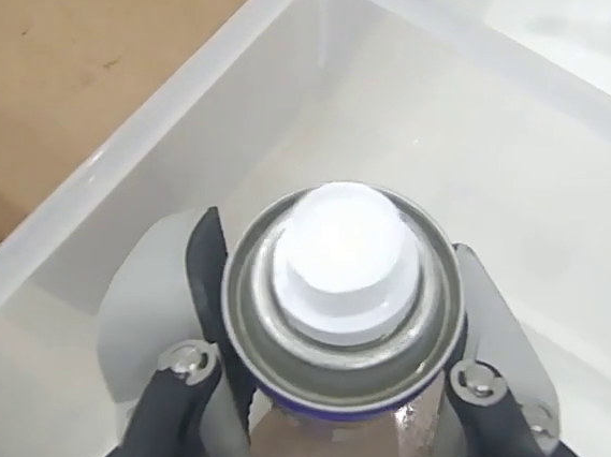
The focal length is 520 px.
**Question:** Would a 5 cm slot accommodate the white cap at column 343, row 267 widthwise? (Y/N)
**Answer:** Y.

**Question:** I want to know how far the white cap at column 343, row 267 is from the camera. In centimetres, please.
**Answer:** 9.1

